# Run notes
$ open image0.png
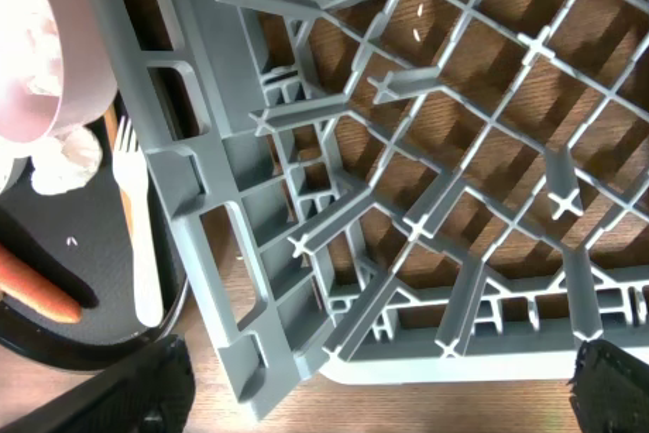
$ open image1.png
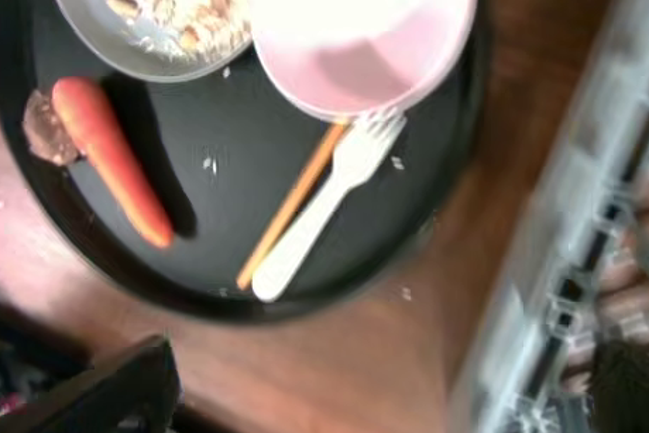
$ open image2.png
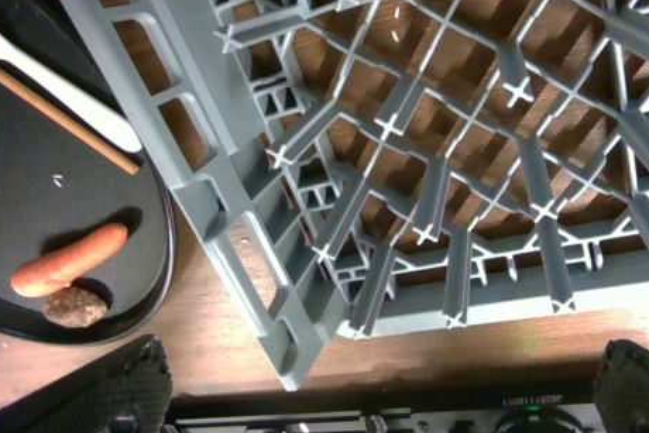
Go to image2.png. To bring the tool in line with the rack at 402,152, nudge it right.
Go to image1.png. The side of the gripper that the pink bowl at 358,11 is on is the left.
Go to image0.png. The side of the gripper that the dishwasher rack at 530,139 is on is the right.
